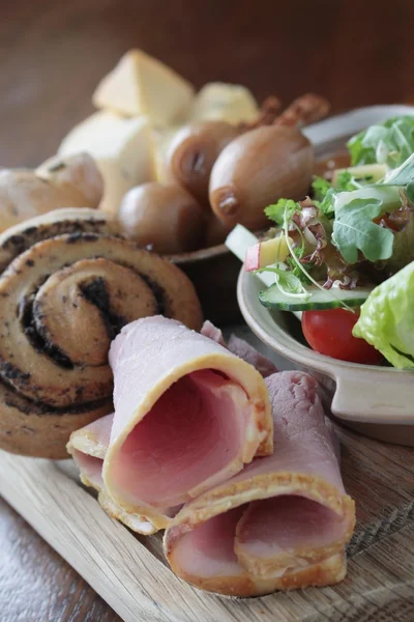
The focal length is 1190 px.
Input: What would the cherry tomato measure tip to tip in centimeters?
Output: About 3.0 cm.
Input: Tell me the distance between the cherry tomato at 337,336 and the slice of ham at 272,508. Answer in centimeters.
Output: About 6.1 cm.
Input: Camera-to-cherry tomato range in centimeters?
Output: About 39.6 cm.
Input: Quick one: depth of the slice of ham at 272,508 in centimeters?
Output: About 37.8 cm.
